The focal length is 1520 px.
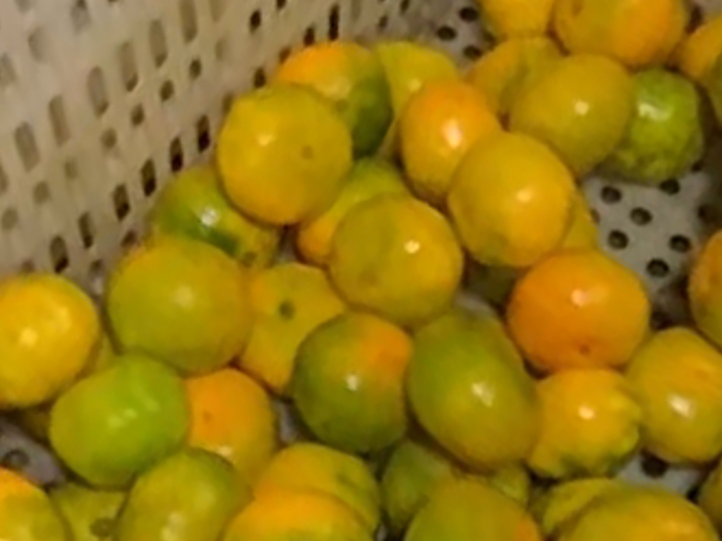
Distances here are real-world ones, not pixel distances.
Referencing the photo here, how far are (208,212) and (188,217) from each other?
0.010 metres

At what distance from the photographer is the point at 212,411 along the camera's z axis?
28.12 inches

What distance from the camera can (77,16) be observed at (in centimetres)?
63.3

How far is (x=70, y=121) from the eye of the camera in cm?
67.1

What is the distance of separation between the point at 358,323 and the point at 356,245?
47mm

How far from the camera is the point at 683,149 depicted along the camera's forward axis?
32.42 inches

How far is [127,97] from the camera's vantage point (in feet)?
2.288

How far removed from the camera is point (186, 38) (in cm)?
71.4

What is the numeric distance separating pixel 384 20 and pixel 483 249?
0.208 m

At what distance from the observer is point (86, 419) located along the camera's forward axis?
661 millimetres

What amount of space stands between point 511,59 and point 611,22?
0.061 metres

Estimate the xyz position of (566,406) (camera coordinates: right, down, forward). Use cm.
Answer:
(9.3, 6.2, 69.1)

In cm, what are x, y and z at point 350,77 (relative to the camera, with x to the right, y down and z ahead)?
(-0.6, -9.9, 77.9)

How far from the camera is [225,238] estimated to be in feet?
2.489

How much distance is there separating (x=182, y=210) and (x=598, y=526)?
10.90 inches

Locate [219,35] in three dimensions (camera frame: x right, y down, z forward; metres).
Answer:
(-0.069, -0.113, 0.738)

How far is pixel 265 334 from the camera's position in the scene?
2.439 ft
